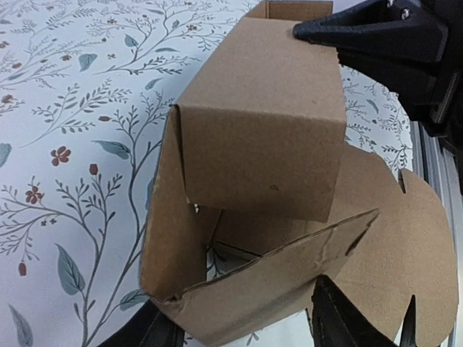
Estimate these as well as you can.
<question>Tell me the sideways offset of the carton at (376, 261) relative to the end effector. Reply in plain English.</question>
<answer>Seen from the wrist camera, the carton at (376, 261) is offset from the fingertips by 9.6 centimeters to the right.</answer>
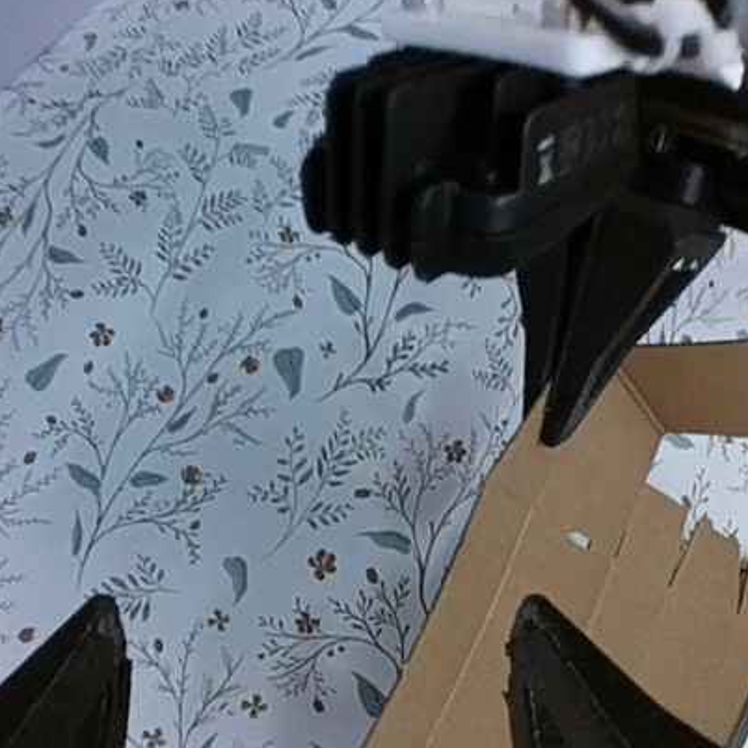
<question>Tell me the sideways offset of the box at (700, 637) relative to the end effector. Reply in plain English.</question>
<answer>Seen from the wrist camera, the box at (700, 637) is offset from the fingertips by 23.2 centimeters to the right.</answer>
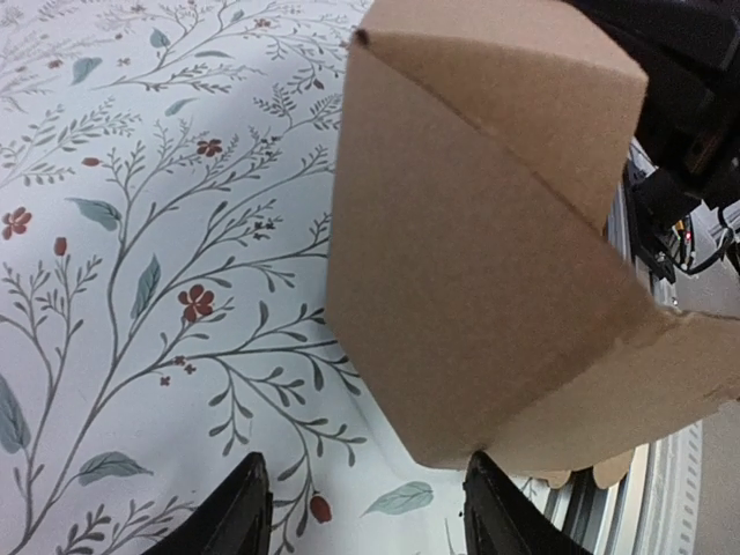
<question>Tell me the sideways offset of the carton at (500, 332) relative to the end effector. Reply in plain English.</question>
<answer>Seen from the wrist camera, the carton at (500, 332) is offset from the fingertips by 2.4 centimeters to the right.</answer>
